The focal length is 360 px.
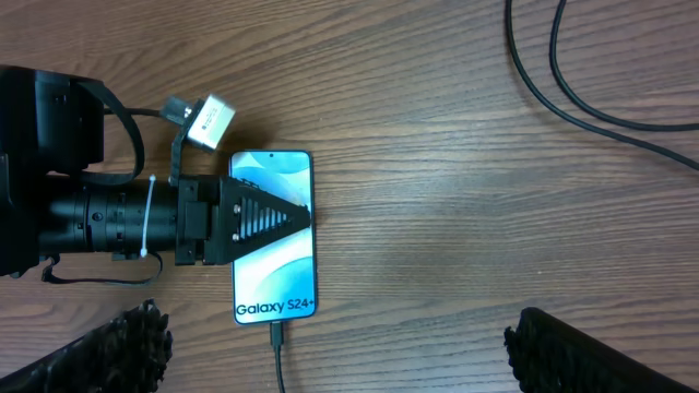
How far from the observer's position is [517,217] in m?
0.301

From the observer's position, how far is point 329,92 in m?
0.344

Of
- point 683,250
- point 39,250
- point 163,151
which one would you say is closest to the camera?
point 39,250

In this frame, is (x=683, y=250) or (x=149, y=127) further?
(x=149, y=127)

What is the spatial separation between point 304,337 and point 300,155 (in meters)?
0.175

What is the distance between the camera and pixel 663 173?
0.911ft

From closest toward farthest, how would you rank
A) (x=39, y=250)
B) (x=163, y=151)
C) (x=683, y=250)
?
(x=39, y=250) < (x=683, y=250) < (x=163, y=151)

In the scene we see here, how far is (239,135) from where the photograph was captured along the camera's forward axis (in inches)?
14.34

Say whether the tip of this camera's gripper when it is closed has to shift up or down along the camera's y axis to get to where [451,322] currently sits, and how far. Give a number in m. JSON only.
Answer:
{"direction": "down", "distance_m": 0.078}

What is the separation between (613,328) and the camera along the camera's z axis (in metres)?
0.282

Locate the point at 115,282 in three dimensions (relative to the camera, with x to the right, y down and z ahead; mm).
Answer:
(-258, 98, 392)

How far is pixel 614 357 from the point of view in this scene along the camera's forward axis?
0.066 meters

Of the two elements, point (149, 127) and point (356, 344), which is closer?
point (356, 344)

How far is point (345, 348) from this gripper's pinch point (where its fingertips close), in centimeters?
26.0

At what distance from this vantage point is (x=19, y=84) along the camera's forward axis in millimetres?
197

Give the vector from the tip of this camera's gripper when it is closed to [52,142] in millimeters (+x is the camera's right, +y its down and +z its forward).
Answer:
(-176, -66, 117)

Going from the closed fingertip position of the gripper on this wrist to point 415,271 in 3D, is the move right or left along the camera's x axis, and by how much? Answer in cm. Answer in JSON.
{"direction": "right", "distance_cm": 6.3}

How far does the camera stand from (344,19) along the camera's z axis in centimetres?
34.3

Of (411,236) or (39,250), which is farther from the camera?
(411,236)

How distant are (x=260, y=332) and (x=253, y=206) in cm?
14.8

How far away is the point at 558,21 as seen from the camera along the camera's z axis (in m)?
0.297

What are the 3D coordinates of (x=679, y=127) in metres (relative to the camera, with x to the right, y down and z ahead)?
(0.261, -0.053, 0.275)

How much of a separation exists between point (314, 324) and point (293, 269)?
0.200 feet

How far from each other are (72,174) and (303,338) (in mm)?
234

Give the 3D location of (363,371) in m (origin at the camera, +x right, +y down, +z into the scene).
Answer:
(0.016, 0.164, 0.326)

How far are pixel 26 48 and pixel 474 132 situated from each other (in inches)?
21.22

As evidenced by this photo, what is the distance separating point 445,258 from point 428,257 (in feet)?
0.047
